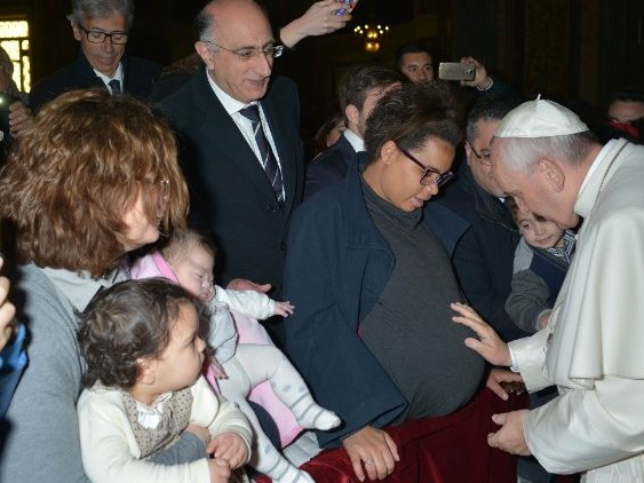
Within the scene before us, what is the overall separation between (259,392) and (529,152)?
4.14ft

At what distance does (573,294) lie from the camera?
7.81 ft

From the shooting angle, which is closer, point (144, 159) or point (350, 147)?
point (144, 159)

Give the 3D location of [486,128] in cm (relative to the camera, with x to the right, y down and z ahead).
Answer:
(83, -57, 404)

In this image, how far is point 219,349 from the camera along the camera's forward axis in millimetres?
2737

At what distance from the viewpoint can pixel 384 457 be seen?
276cm

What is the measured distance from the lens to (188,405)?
7.43ft

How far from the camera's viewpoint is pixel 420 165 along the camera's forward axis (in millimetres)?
3075

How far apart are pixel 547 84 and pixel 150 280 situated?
1091 cm

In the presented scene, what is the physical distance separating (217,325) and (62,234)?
92cm

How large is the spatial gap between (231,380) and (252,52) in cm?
166

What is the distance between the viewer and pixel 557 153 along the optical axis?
8.63ft

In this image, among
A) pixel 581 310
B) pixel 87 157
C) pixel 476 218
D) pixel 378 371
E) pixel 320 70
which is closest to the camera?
pixel 87 157

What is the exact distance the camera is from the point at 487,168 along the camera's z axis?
3985 millimetres

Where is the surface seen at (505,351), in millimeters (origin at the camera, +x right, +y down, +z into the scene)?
(696, 420, 3037)

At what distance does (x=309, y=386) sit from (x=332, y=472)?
34 cm

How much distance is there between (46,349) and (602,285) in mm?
1486

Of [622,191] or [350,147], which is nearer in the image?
[622,191]

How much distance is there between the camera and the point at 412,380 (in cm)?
294

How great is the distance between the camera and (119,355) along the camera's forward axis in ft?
6.56

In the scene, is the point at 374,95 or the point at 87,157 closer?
the point at 87,157

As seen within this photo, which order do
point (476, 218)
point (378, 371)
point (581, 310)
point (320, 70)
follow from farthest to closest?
point (320, 70)
point (476, 218)
point (378, 371)
point (581, 310)

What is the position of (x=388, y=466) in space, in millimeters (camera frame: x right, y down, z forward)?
(229, 776, 2776)
